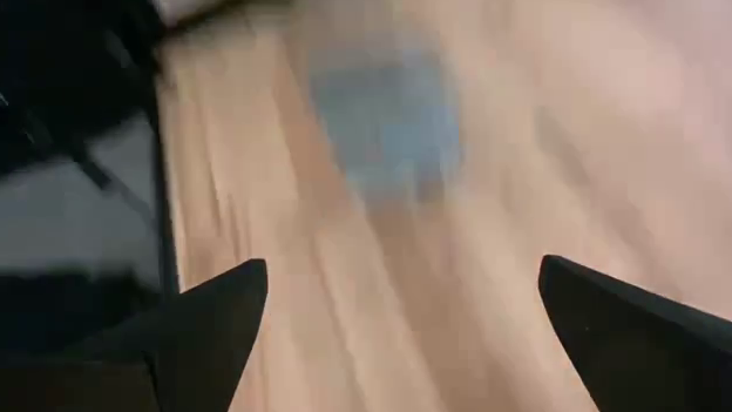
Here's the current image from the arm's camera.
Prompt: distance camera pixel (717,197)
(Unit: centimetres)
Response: Close to 27.5 cm.

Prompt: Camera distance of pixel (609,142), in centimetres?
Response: Roughly 31.1 cm.

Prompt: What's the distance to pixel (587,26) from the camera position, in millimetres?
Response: Somewhere near 363 mm.

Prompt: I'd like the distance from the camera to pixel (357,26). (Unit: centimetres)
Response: I'd say 44.2 cm.

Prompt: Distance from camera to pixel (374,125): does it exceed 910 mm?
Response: No

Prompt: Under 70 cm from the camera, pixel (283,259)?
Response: Yes

